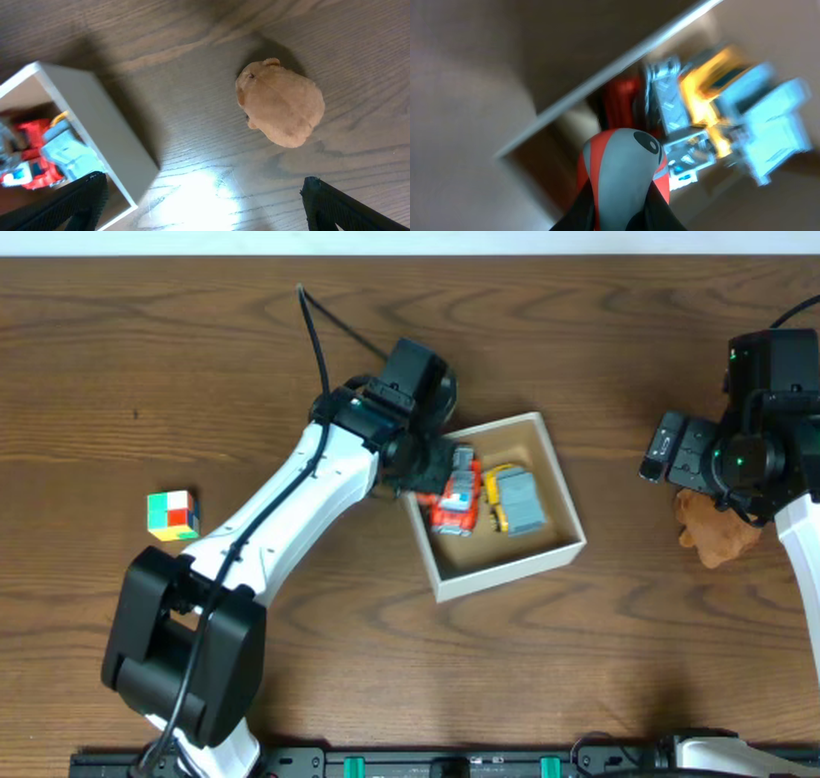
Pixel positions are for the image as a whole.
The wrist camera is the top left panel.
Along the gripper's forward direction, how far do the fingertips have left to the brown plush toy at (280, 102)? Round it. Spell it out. Five inches.
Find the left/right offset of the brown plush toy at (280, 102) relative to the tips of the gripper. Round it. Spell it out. Three inches right.
